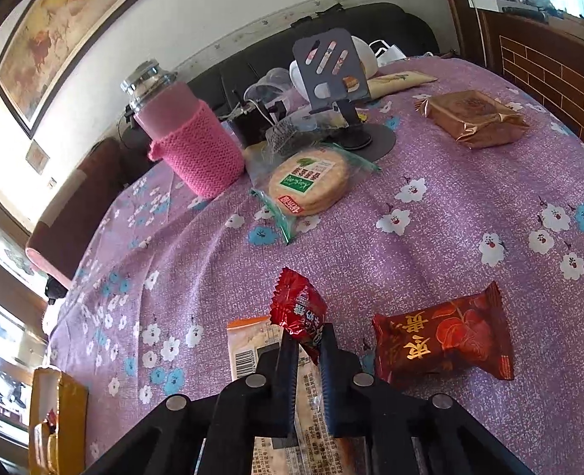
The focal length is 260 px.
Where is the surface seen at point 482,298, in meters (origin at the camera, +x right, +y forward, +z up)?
(0.089, 0.094, -0.026)

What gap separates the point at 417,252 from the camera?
0.485 feet

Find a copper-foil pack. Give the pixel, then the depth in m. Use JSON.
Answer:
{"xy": [473, 118], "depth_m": 0.163}

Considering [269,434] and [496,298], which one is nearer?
[269,434]

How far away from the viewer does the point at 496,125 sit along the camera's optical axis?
0.500 ft

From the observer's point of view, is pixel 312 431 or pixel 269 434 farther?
pixel 312 431

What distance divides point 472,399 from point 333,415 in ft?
0.27

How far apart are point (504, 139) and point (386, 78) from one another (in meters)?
0.20

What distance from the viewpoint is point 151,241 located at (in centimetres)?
29.9

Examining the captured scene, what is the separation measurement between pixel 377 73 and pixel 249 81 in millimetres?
989

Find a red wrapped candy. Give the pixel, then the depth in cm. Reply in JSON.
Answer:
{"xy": [300, 311], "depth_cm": 10.3}

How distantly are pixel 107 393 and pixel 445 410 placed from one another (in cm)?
31.1

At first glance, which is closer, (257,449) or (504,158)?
(257,449)

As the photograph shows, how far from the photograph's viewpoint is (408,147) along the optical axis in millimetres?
213

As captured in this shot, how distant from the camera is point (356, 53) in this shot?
0.619 ft

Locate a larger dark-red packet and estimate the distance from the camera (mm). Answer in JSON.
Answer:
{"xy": [446, 339], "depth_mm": 87}

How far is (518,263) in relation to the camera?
104 millimetres

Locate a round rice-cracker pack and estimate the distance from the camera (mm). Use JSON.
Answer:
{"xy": [309, 181], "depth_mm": 220}

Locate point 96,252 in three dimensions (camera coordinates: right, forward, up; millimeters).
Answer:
(-431, 453, -19)

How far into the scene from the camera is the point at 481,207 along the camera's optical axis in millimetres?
138

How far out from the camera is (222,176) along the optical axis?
0.29 metres
